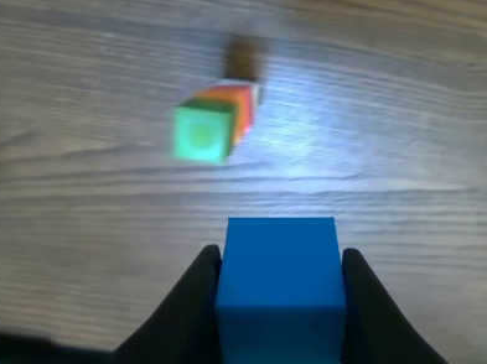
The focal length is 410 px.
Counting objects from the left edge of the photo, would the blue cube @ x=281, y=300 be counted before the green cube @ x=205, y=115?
No

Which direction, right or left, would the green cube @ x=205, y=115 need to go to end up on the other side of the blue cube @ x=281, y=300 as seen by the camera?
Right

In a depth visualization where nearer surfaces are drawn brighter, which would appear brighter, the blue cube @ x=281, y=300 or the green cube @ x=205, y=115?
The blue cube

